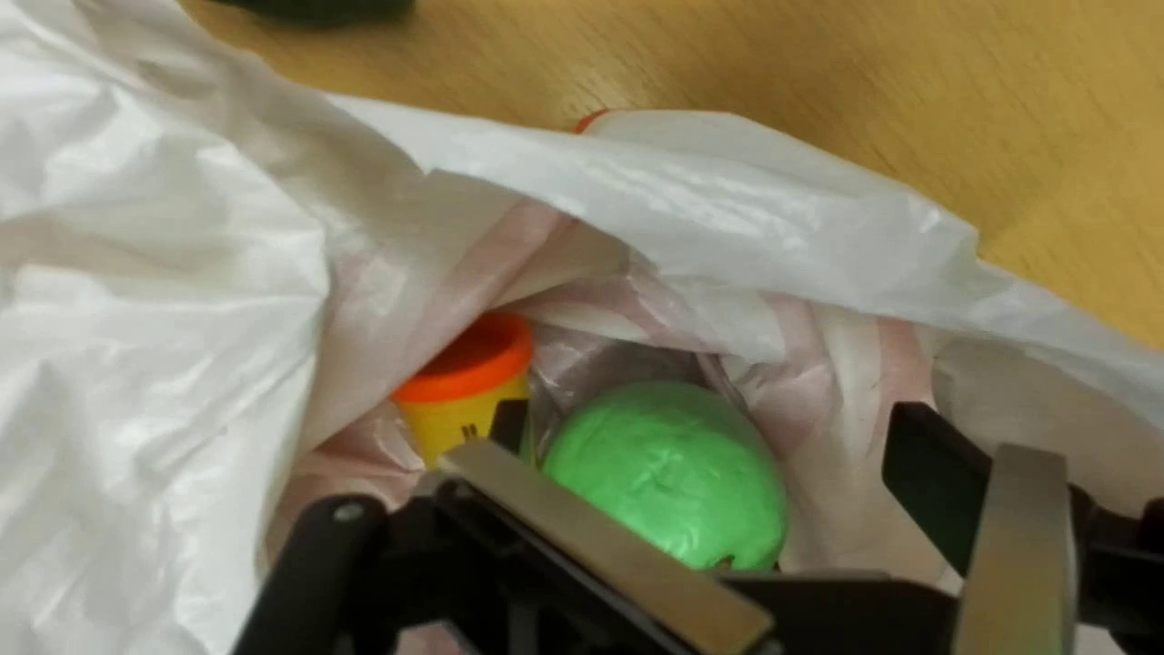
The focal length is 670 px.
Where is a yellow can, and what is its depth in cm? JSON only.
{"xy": [475, 376], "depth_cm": 19.1}
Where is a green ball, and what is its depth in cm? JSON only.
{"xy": [657, 453], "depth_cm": 18.6}
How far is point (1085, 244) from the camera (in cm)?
27.5
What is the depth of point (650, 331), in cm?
22.5
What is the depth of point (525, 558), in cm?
9.1
